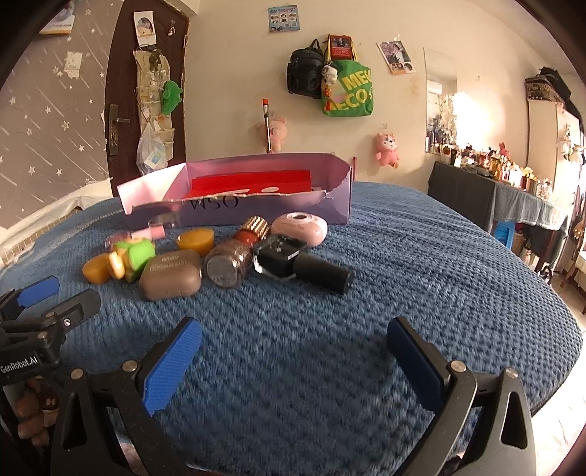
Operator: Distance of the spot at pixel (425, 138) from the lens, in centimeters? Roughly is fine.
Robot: About 126 cm.
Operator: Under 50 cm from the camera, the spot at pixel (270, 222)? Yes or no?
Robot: yes
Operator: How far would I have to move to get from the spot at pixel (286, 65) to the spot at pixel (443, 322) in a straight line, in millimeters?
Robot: Estimated: 1618 mm.
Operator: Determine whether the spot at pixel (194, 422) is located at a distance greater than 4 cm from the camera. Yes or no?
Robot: yes
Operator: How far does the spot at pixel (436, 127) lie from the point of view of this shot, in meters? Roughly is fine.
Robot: It's 1.21 m away.
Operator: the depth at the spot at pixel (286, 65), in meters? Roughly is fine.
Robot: Around 1.09 m.
